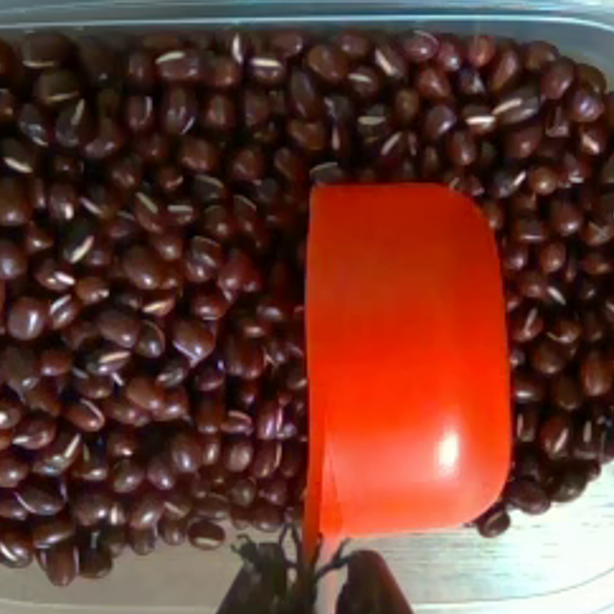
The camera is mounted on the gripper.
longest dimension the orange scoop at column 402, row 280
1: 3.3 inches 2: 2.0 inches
2
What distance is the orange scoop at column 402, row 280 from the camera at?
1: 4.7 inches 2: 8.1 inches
1
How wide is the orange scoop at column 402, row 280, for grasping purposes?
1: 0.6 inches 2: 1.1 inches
2
